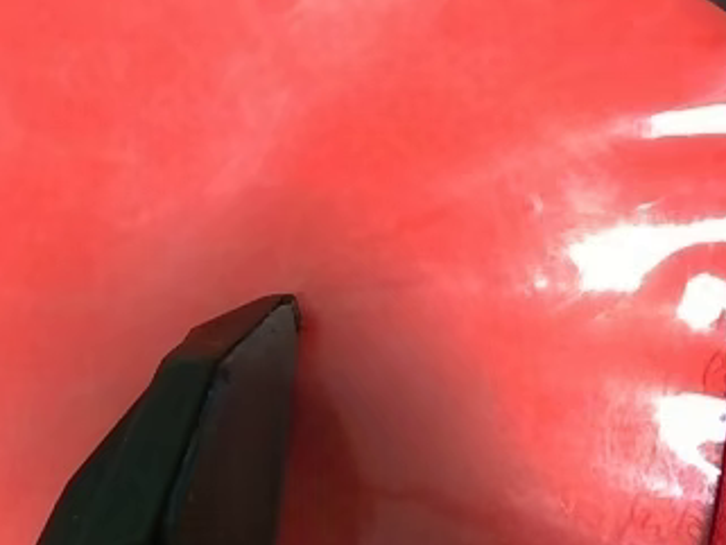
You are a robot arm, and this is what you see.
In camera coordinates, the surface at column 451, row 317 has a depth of 12.6 cm.
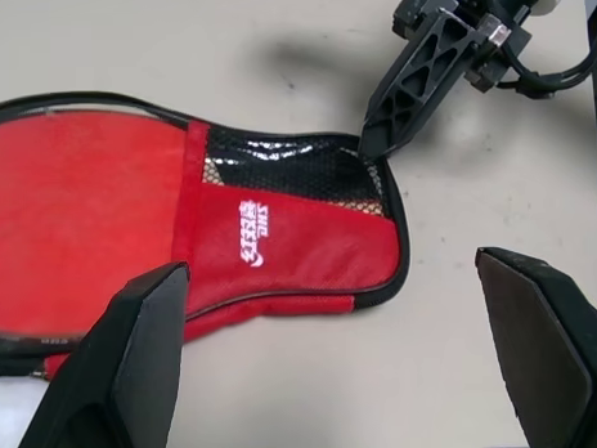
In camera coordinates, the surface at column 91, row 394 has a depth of 7.5 cm.
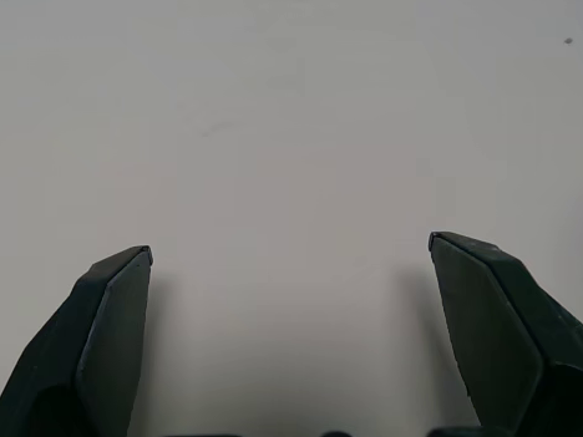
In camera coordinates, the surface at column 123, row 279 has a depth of 10.3 cm.
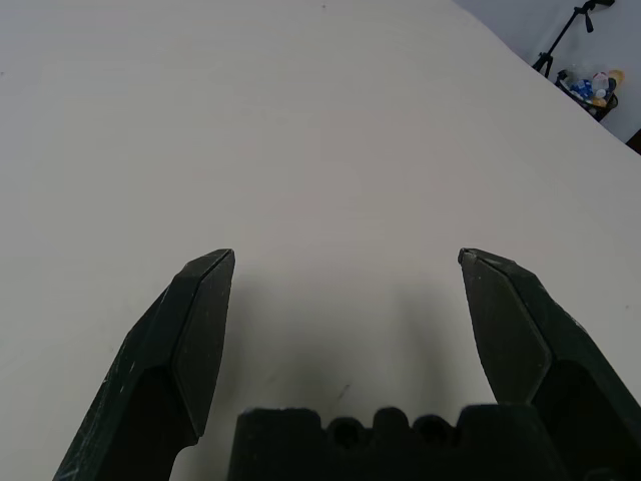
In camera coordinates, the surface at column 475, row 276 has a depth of 11.4 cm.
